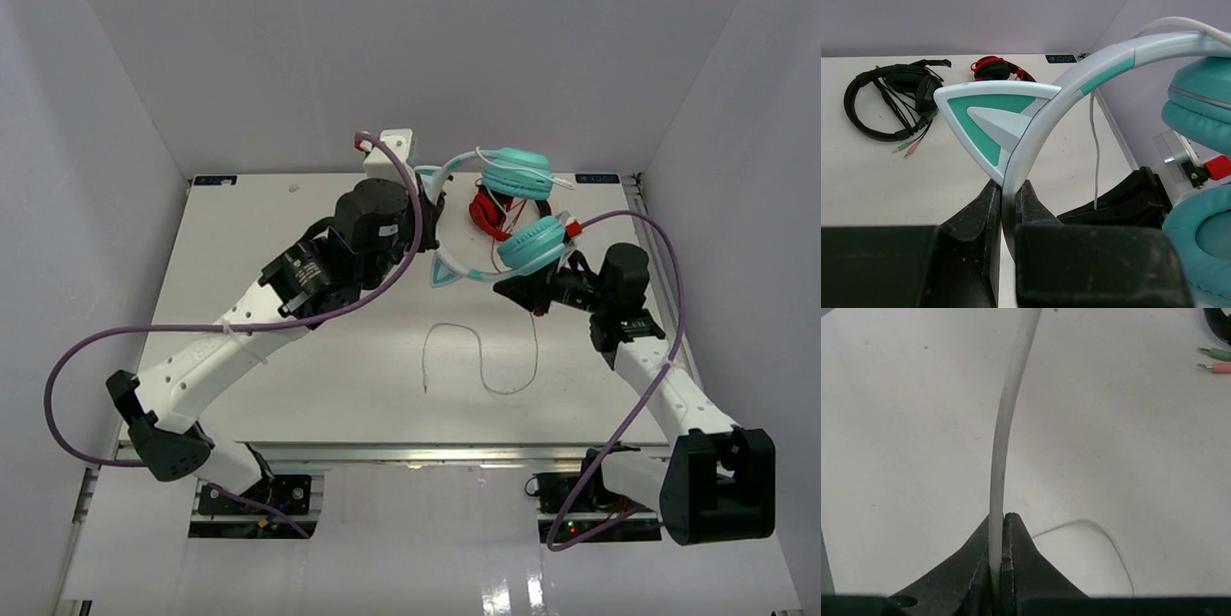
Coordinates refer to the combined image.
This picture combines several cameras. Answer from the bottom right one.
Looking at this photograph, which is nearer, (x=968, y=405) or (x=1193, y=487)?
(x=1193, y=487)

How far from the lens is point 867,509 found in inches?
18.63

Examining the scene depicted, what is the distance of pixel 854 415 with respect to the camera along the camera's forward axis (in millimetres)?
572

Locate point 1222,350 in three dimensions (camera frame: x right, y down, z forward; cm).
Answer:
(19.3, -10.9, 42.7)

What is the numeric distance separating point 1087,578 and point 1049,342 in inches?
11.64

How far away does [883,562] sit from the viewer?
42.7 cm

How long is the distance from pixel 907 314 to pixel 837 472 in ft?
0.928

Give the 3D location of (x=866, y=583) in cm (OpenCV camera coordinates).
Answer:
(-15.8, 12.0, 42.0)

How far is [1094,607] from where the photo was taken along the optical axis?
33 millimetres

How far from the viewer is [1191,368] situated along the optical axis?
0.436 m

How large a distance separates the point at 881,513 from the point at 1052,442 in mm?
200

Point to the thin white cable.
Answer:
[1018, 368]

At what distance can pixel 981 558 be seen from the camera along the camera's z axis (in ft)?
0.331

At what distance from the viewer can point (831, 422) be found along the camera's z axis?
58.2 centimetres

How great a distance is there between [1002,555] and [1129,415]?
0.351 m

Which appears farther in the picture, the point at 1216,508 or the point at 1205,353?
the point at 1205,353

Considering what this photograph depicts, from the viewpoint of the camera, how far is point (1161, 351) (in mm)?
461

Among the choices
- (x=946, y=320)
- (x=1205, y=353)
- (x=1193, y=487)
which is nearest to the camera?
(x=1193, y=487)
